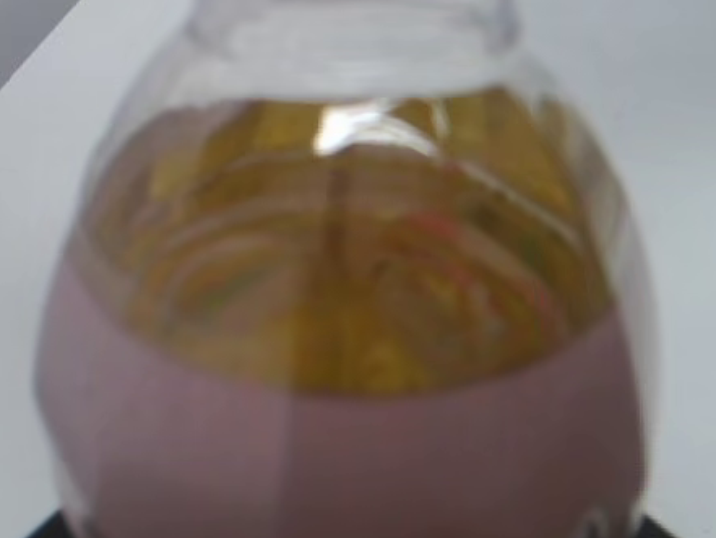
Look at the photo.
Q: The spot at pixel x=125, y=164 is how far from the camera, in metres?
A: approx. 0.398 m
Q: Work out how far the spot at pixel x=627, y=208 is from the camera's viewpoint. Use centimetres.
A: approx. 30.3 cm
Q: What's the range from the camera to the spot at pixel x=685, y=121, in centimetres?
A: approx. 32.1 cm
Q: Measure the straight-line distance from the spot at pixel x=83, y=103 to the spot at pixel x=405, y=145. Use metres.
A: approx. 0.217 m
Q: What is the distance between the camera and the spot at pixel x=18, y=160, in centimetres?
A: approx. 44.6 cm
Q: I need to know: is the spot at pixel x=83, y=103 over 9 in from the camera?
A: yes
